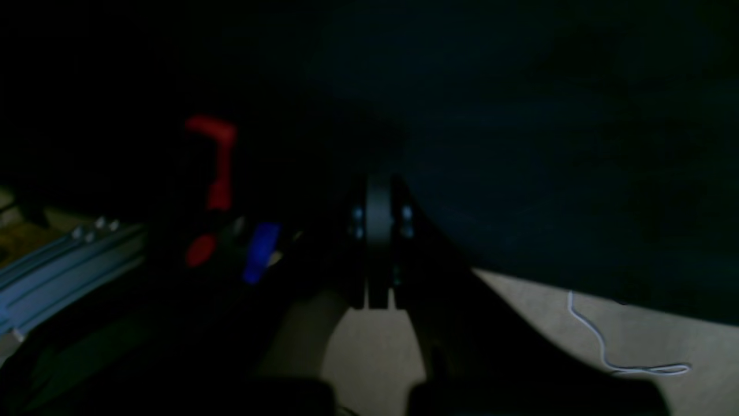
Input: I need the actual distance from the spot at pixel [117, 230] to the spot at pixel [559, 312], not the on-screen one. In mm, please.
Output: Roughly 1032 millimetres
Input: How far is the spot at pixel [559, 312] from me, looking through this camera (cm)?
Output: Roughly 89.2 centimetres
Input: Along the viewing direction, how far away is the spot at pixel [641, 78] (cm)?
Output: Roughly 9.9 centimetres
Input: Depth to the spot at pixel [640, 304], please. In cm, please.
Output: Roughly 13.1 centimetres
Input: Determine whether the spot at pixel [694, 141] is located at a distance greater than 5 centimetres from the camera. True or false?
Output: True
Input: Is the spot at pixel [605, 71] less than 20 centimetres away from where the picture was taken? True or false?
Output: True
